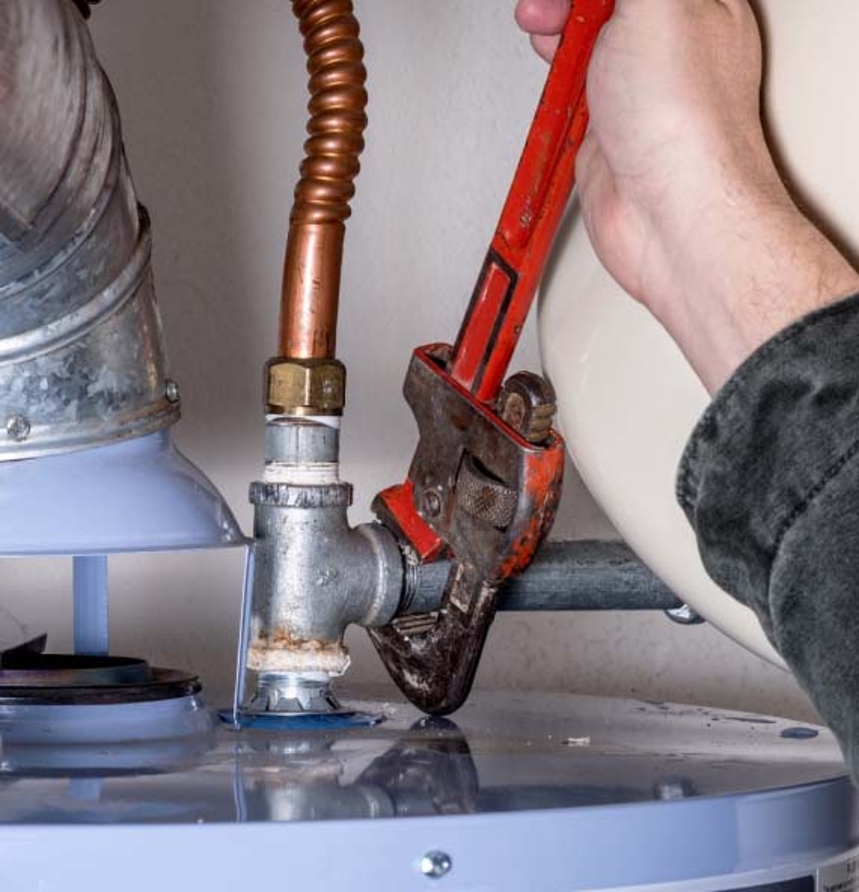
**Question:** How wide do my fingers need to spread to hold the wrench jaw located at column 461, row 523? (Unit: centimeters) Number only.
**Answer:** 6

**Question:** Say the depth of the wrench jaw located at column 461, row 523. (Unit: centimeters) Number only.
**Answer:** 83

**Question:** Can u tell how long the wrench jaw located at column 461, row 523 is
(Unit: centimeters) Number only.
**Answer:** 13

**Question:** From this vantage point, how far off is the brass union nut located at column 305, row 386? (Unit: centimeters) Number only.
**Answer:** 86

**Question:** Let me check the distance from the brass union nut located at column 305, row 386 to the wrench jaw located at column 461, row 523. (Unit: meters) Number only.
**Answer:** 0.08

